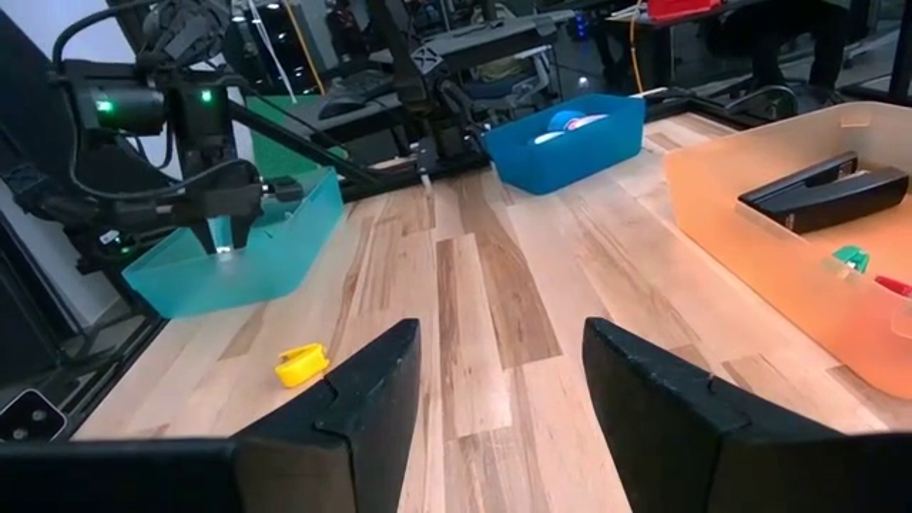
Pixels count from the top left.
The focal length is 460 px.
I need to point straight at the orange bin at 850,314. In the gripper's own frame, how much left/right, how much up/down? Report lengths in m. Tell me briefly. Move 0.190 m to the right and 0.055 m down.
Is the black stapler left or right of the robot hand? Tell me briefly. Right, judging by the image.
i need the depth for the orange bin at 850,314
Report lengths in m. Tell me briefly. Looks like 0.238 m.
